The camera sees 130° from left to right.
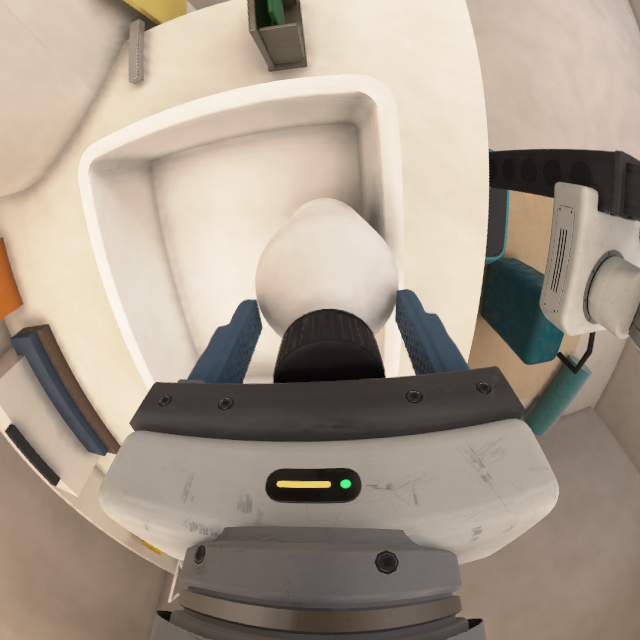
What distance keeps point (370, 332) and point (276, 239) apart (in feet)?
0.27

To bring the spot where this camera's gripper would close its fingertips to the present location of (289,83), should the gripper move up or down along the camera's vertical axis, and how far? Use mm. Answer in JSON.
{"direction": "up", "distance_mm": 184}

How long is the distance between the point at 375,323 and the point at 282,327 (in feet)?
0.15

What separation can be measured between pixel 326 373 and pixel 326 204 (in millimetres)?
164

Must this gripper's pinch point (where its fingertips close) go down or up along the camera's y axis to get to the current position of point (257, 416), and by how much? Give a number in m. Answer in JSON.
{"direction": "down", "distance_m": 0.031}

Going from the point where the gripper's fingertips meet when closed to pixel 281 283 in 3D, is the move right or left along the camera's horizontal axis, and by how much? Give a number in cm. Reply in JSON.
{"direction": "left", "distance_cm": 2.3}

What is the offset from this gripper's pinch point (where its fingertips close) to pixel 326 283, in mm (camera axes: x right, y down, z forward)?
(-1, -9, -42)

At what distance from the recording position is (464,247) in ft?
1.21

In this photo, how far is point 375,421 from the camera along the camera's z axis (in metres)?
0.06

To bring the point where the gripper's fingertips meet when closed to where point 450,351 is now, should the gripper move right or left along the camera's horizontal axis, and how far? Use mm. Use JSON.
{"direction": "right", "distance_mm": 47}

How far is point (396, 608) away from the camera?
0.080ft

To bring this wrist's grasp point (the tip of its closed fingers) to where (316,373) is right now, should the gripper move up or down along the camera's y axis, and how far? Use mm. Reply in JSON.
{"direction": "down", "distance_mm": 23}

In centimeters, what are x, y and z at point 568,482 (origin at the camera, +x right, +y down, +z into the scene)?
(197.3, 129.0, 135.4)

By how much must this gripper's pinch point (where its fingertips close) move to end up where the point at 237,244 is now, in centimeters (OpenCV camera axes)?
(-11.7, -9.7, 20.3)

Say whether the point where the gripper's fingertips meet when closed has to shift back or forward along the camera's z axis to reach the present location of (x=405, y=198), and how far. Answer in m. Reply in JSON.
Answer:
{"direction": "forward", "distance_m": 0.178}

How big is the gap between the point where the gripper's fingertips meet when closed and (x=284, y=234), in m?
0.05

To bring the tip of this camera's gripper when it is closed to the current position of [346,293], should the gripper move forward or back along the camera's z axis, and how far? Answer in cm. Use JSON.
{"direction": "back", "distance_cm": 4.4}

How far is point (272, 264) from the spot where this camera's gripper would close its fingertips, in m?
0.04

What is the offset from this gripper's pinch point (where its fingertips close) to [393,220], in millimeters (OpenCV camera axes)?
(58, -78, 61)

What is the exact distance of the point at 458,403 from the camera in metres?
0.06
